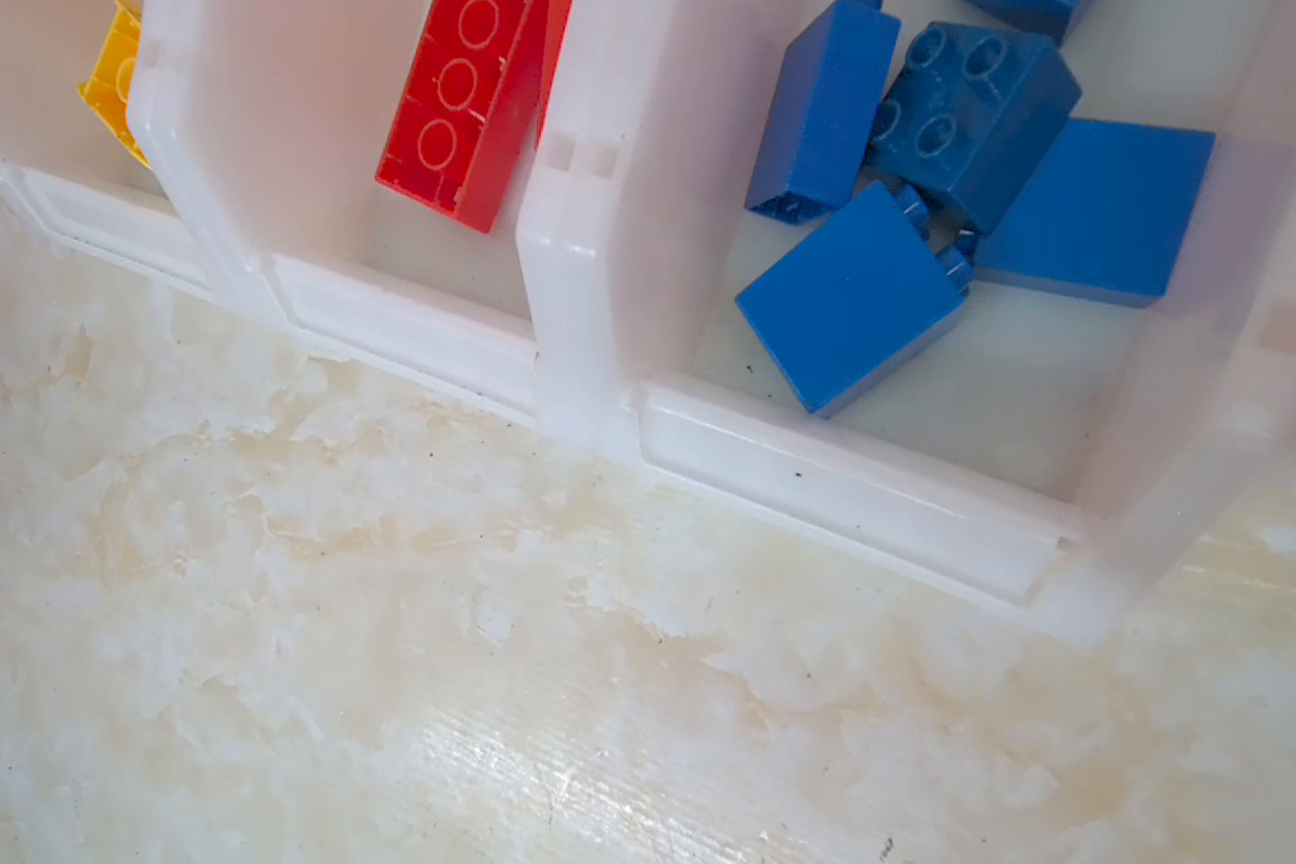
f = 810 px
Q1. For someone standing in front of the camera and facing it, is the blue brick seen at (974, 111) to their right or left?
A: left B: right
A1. A: left

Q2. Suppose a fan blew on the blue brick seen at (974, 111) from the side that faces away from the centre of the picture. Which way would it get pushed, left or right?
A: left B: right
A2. A: left

